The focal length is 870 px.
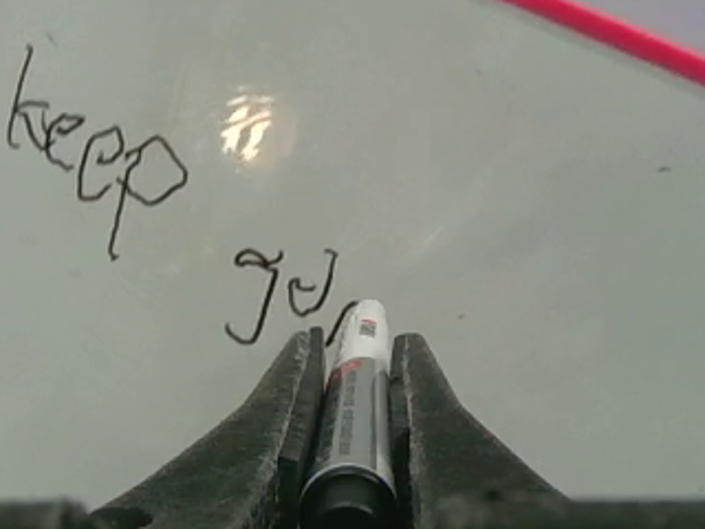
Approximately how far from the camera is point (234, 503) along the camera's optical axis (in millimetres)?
81

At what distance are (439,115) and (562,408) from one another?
0.082 metres

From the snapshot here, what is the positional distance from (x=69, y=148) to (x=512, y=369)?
0.439ft

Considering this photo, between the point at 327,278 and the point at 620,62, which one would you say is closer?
the point at 620,62

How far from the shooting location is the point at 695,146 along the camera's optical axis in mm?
196

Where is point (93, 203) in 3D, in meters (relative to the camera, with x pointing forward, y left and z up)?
(0.243, 0.071, 0.017)

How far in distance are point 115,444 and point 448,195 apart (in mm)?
127

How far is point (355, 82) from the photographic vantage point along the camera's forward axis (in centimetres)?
21.4

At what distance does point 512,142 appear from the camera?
20.7cm

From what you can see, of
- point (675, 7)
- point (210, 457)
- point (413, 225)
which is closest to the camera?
point (210, 457)

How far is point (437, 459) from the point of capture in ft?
0.298

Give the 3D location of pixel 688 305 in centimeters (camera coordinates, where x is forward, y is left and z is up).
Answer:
(20.6, -8.2, -1.0)

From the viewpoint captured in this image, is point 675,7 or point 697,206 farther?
point 675,7

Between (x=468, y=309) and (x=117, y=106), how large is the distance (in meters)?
0.107

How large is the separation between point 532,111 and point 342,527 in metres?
0.136

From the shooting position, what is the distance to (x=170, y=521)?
75mm

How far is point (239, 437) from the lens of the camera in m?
0.100

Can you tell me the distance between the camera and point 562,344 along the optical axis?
0.714ft

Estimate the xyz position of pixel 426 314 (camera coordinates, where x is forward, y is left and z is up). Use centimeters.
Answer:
(22.5, -2.0, -1.3)

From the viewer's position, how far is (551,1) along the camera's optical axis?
0.196 meters

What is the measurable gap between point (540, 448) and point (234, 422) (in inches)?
5.53

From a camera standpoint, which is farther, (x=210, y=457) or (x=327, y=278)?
(x=327, y=278)

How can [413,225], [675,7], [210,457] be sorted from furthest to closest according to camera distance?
[675,7]
[413,225]
[210,457]
